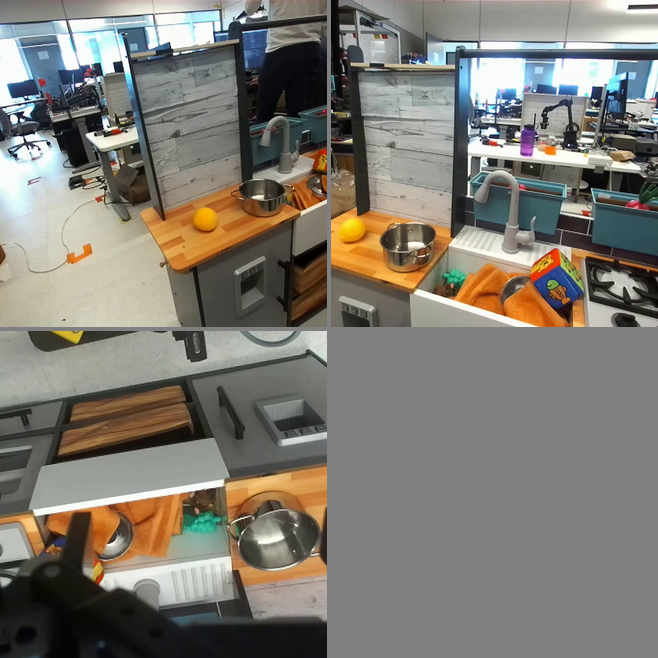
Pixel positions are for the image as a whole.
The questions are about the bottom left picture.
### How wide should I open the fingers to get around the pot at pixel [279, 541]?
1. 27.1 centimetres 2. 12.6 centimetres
2

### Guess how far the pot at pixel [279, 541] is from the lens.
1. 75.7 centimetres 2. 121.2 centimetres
1

